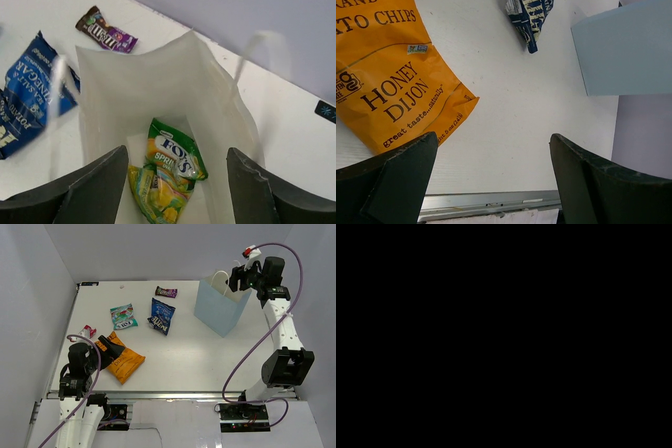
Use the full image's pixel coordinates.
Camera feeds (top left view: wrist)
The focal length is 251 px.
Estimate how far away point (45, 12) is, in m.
0.541
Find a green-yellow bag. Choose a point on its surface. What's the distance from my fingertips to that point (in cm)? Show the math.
Where the fingertips would meet: at (177, 153), depth ≈ 14.9 cm
Green-yellow bag: at (165, 186), depth ≈ 38.7 cm
Ahead = object depth − fingertip depth = 38.7 − 14.9 = 23.8 cm
Right of the fingertips ≈ -2.8 cm
Down from the fingertips ≈ 7.7 cm
Distance = √(ahead² + right² + down²) = √(23.8² + (-2.8)² + 7.7²) = 25.2 cm
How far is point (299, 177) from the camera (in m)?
0.450
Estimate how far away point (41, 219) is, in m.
0.063
